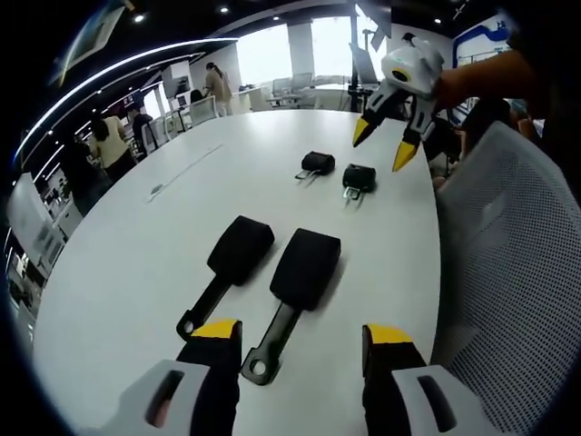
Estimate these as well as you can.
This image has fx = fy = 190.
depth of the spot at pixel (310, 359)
Roughly 14.5 centimetres.
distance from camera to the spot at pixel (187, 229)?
Roughly 26.9 centimetres.
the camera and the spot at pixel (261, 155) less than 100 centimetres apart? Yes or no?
Yes.
